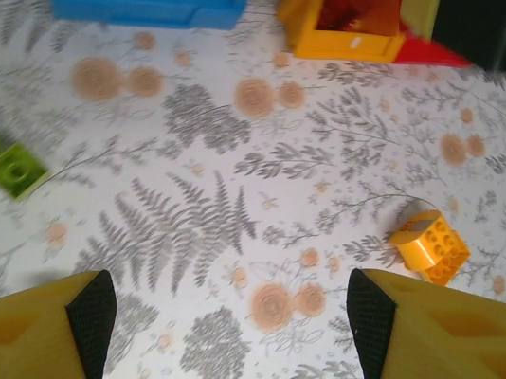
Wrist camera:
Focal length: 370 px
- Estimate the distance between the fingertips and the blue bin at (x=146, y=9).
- 0.253 m
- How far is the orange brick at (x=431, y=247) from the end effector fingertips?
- 0.330 m
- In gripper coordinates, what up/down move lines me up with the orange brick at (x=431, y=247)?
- down by 0.164 m
